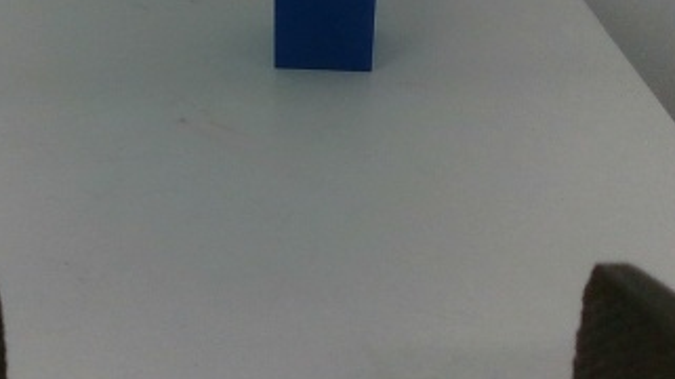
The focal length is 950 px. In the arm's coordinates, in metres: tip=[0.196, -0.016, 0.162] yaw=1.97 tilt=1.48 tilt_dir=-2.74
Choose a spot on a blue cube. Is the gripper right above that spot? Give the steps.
Blue cube: at (322, 5)
Where the gripper would land: below the picture
Gap right in the picture ≈ 0.032 m
Gap up in the picture ≈ 0.345 m
Picture right, in the arm's axes = (cos(yaw), sin(yaw)) = (cos(1.97), sin(1.97)) = (-0.389, 0.921)
Picture up, in the arm's axes = (-sin(yaw), cos(yaw)) = (-0.921, -0.389)
Move = gap right * picture right + gap up * picture up = 0.032 * (-0.389, 0.921) + 0.345 * (-0.921, -0.389) = (-0.330, -0.105) m
Target = tip + move = (0.196, -0.016) + (-0.330, -0.105) = (-0.134, -0.121) m
Length of the move = sqrt((-0.330)^2 + (-0.105)^2) = 0.346 m
Lined up (within 0.02 m)? 0.346 >= 0.02, so no
